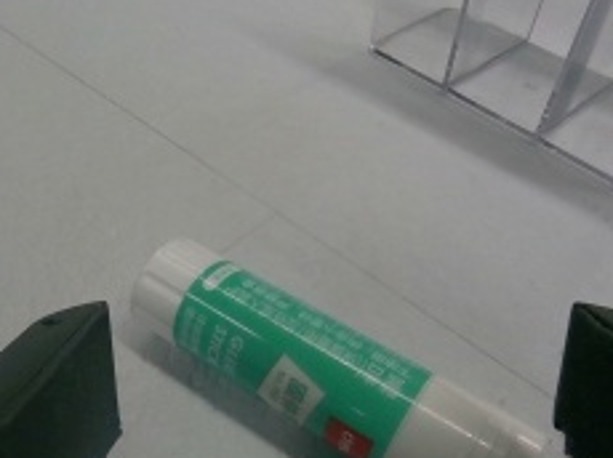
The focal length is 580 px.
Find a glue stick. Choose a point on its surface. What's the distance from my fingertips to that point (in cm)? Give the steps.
Where the fingertips would meet: pixel (330, 336), depth ≈ 11.2 cm
Glue stick: pixel (334, 384), depth ≈ 12.2 cm
Ahead = object depth - fingertip depth = 12.2 - 11.2 = 1.0 cm
Right of the fingertips ≈ 0.2 cm
Down from the fingertips ≈ 1.1 cm
Distance = √(ahead² + right² + down²) = √(1.0² + 0.2² + 1.1²) = 1.5 cm
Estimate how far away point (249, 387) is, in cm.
13.2
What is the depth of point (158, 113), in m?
0.222
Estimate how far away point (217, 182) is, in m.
0.197
